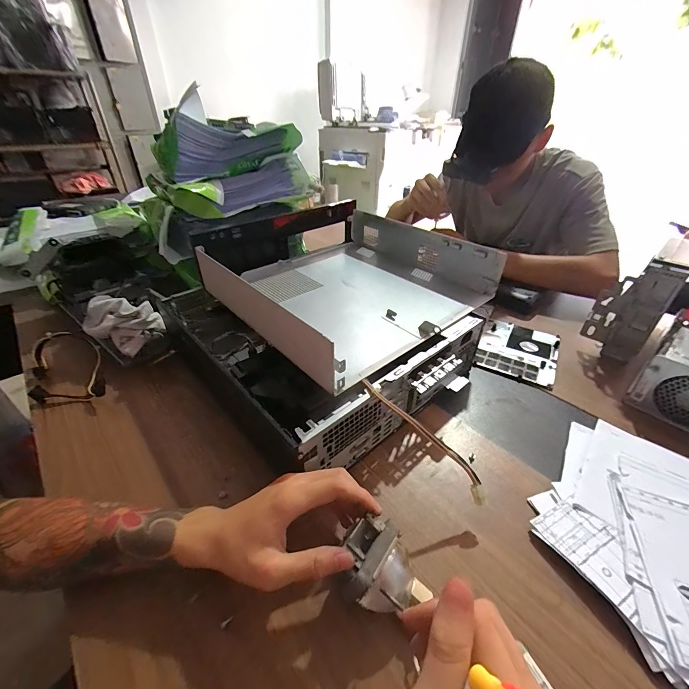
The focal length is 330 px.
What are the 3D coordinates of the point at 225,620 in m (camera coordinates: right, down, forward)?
(-0.098, 0.226, 0.268)

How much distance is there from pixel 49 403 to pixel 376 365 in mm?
483

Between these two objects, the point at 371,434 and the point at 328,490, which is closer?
the point at 328,490

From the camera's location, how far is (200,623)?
268 millimetres

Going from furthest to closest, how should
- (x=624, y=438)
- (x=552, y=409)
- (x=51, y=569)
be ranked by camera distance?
(x=552, y=409) > (x=624, y=438) > (x=51, y=569)

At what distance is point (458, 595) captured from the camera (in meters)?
0.172

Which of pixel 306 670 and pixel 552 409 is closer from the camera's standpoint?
pixel 306 670

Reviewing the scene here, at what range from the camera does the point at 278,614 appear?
27.4cm

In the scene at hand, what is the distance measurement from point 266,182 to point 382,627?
0.721 metres

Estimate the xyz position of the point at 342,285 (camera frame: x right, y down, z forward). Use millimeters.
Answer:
(-4, -98, 539)

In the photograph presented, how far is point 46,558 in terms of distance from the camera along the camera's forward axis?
0.272m

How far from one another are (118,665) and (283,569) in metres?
0.151

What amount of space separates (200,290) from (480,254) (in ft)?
1.529

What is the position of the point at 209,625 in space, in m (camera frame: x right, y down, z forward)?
(-0.110, 0.229, 0.266)

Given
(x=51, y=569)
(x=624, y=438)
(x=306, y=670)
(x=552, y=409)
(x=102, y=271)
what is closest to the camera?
(x=306, y=670)

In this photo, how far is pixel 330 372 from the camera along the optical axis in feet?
1.074

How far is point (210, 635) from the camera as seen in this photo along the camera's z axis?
26.2 cm

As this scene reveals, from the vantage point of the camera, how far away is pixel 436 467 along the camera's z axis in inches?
15.22

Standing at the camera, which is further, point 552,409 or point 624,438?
point 552,409

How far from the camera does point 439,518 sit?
1.115 feet

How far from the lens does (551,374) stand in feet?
1.702

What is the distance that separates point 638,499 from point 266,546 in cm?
37.4
